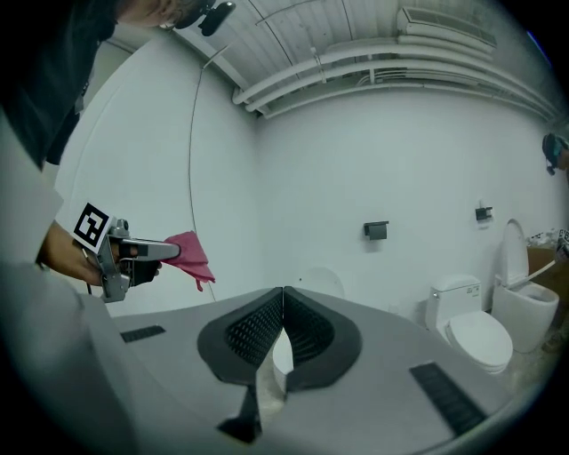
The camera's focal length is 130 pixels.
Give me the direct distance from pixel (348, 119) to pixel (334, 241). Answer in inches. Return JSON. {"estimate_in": 46.4}
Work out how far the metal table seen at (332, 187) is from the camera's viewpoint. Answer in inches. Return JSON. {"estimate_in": null}
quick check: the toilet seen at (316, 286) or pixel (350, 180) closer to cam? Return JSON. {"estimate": "toilet seen at (316, 286)"}
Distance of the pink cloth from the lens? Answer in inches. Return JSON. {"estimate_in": 9.3}
